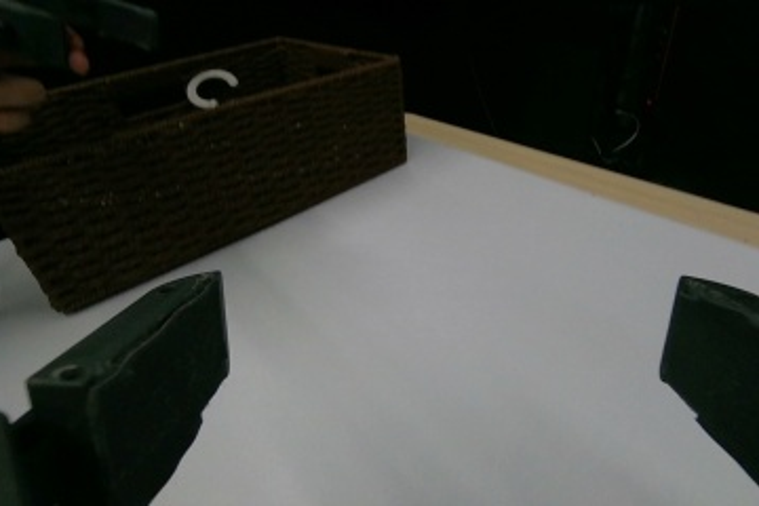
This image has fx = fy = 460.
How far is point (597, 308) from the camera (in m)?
0.32
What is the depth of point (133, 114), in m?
0.60
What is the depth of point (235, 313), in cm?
35.8
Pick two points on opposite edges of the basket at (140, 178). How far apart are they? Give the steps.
True span ≈ 37.8 cm
Edges: (4, 228), (394, 55)
Apparent span = √((394 − 4)² + (228 − 55)²) = 427 px
